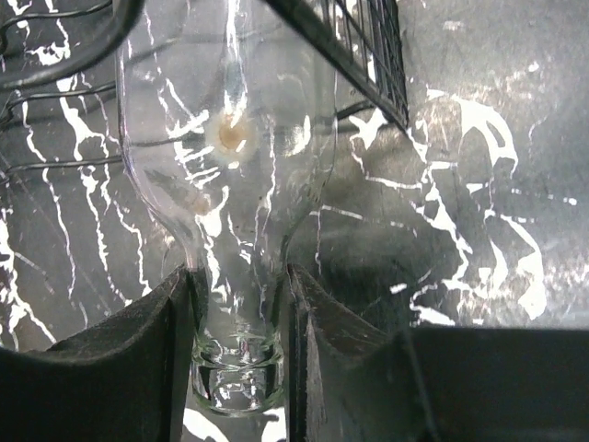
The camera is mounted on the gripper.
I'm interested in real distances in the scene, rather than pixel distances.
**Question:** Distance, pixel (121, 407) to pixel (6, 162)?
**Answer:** 0.240 m

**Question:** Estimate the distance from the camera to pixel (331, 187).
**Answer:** 0.164 m

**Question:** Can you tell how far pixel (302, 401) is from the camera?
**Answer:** 0.094 m

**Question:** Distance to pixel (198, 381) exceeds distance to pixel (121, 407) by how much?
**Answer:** 0.064 m

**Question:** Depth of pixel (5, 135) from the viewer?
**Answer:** 0.232 m

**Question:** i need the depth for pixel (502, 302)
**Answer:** 0.146 m

